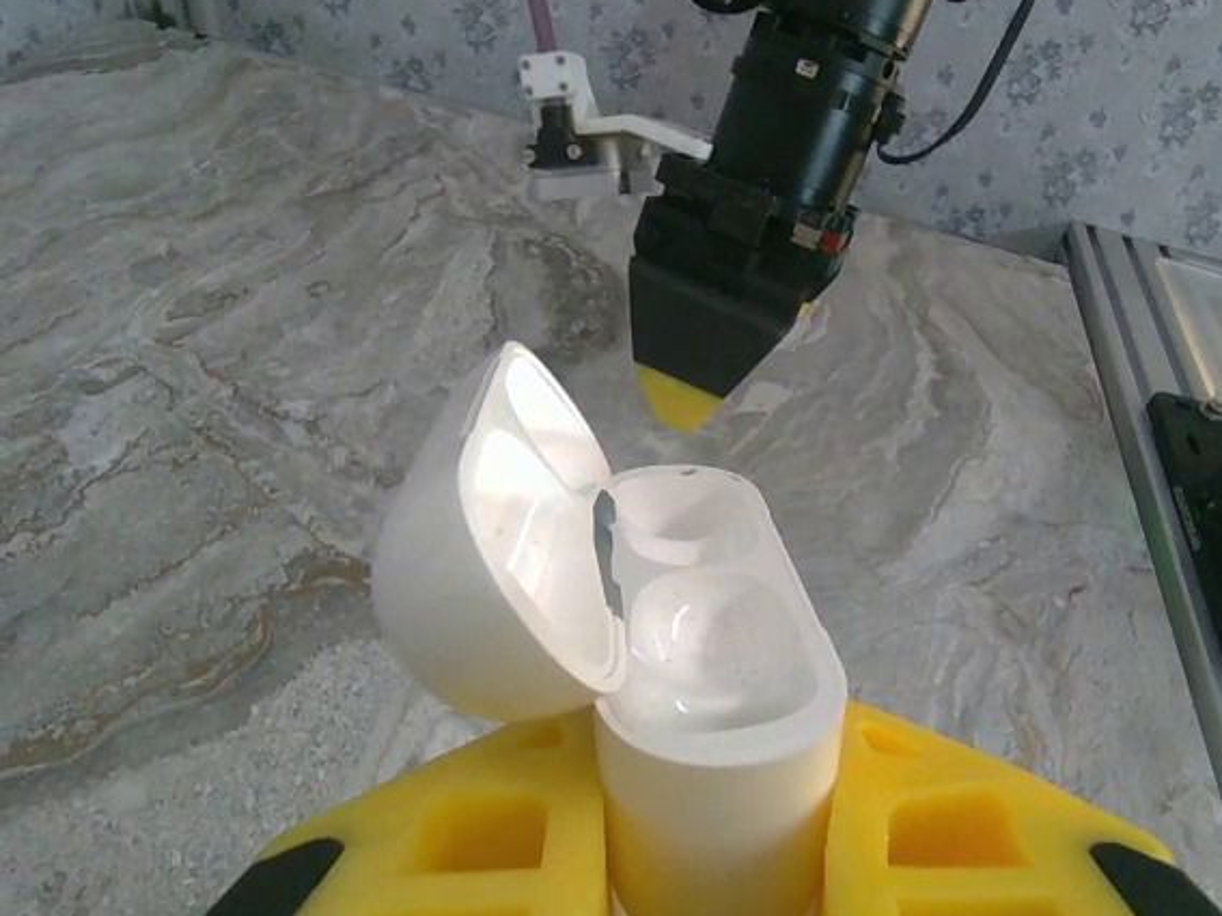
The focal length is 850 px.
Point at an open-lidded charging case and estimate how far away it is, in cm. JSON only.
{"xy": [548, 583], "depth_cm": 6.7}
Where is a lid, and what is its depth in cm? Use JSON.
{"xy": [496, 589], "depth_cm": 5.8}
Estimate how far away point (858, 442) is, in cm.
42.9
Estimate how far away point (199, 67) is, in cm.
56.8
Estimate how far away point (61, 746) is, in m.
0.257
